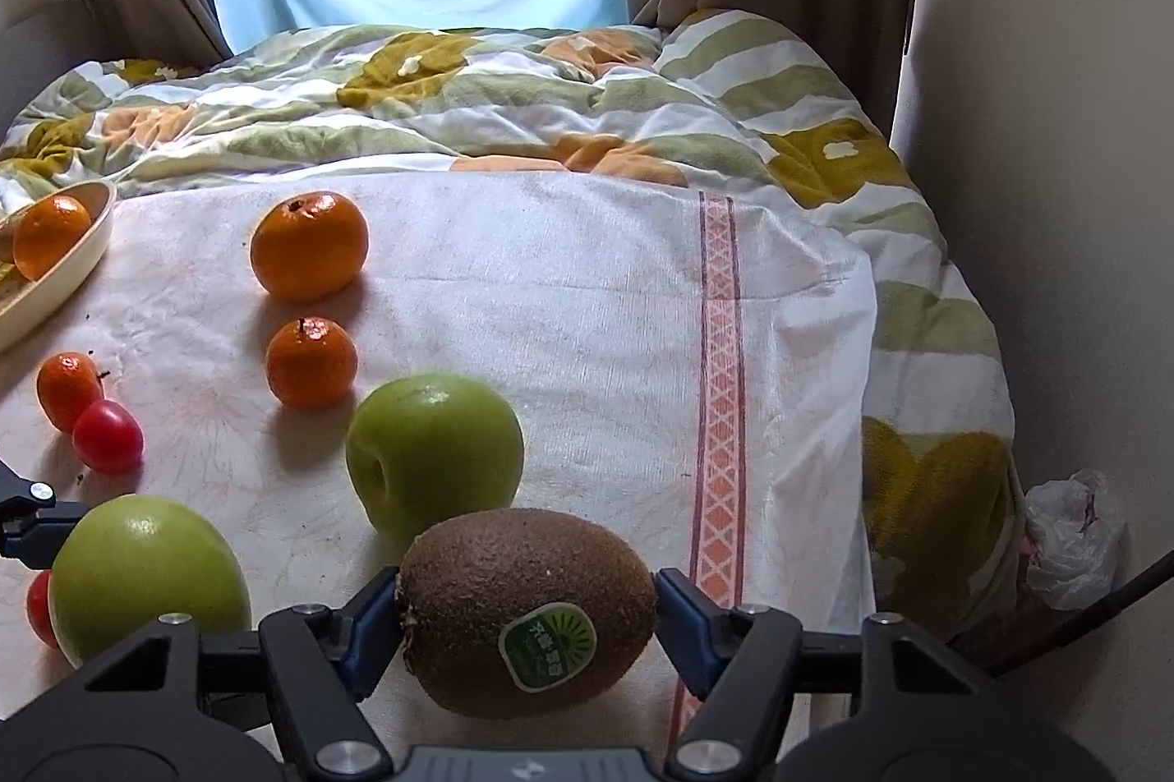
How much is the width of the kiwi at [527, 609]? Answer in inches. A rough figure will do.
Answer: I'd say 2 inches.
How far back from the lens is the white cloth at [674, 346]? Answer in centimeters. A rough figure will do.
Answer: The white cloth at [674, 346] sits about 25 centimeters away.
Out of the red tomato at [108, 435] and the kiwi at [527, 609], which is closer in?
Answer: The kiwi is nearer.
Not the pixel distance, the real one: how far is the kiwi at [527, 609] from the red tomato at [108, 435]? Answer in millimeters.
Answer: About 202 millimeters.
